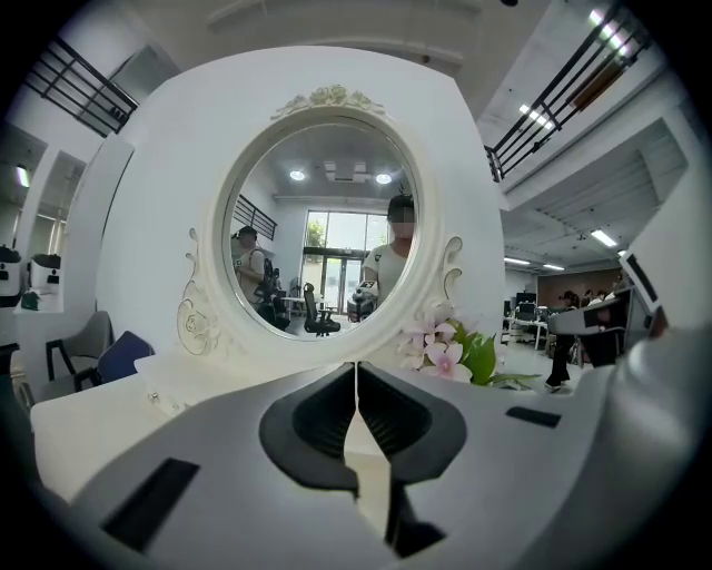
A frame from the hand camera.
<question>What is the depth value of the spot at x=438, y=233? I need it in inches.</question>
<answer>That's 11.6 inches.</answer>
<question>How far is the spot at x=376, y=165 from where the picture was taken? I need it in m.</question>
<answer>Estimated at 0.364 metres.</answer>
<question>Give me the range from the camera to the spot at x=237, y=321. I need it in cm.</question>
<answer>Around 30.1 centimetres.</answer>
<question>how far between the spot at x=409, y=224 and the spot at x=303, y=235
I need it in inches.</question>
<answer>~9.5 inches</answer>
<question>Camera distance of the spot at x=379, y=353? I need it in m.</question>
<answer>I'd say 0.287 metres.</answer>
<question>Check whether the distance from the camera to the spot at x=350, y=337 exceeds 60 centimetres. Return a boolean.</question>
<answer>False</answer>
